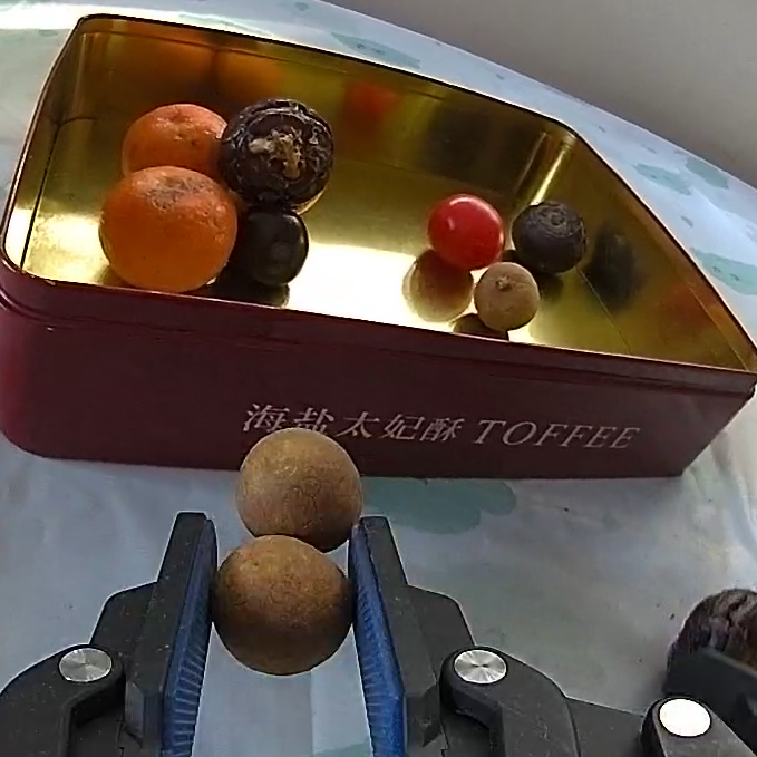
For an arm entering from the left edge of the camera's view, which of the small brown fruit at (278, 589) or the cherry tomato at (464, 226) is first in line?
The small brown fruit
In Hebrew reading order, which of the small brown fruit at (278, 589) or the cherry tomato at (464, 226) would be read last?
The small brown fruit
